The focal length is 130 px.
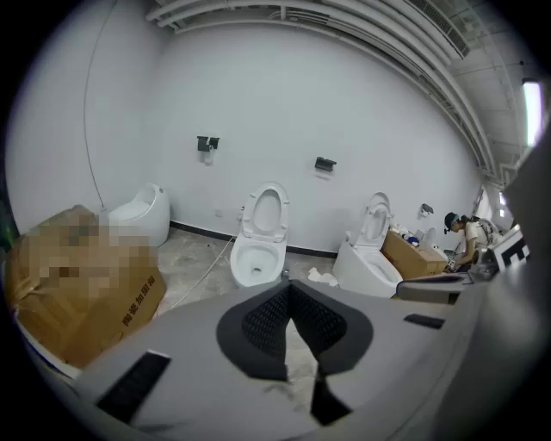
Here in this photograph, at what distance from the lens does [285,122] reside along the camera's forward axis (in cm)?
101.2

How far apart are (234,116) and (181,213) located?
1.216 m

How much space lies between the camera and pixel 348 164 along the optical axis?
116.5 centimetres

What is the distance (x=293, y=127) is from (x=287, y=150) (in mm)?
211

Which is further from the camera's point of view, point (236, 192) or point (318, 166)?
point (236, 192)

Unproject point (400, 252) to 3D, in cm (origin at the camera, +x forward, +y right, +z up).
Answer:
(92.9, 107.2, -33.5)

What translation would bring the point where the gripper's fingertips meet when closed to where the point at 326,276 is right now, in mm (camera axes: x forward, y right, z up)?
(1099, 424, -550)

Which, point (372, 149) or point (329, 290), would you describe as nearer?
point (329, 290)

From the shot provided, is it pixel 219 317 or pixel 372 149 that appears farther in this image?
pixel 372 149

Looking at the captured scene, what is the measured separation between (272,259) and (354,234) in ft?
2.470

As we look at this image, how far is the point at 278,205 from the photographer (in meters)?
0.983

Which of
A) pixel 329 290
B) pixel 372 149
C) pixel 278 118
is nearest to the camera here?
pixel 329 290

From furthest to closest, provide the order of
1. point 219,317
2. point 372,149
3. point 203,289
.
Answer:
point 372,149
point 203,289
point 219,317

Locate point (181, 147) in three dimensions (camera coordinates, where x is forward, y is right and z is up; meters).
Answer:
(1.032, -1.054, 0.707)

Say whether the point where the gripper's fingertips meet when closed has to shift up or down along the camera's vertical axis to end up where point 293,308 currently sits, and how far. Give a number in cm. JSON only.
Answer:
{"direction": "down", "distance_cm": 2.3}

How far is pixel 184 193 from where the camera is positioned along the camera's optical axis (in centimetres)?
122.4

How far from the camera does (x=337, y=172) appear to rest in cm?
119.5

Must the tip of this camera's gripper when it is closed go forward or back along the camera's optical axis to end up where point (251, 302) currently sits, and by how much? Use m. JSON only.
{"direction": "back", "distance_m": 0.040}

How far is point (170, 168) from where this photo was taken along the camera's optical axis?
1.103m

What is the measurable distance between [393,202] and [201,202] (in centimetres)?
224.7

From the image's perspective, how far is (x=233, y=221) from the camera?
1.370 metres

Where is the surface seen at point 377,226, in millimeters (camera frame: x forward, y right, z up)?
(1079, 890, -92)

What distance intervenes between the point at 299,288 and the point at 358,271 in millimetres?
1138

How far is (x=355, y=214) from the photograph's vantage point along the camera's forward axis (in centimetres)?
136.5

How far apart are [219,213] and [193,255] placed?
0.522 m

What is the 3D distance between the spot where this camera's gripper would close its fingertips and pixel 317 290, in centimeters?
3.0

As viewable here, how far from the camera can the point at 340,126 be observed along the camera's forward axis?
102.2 centimetres
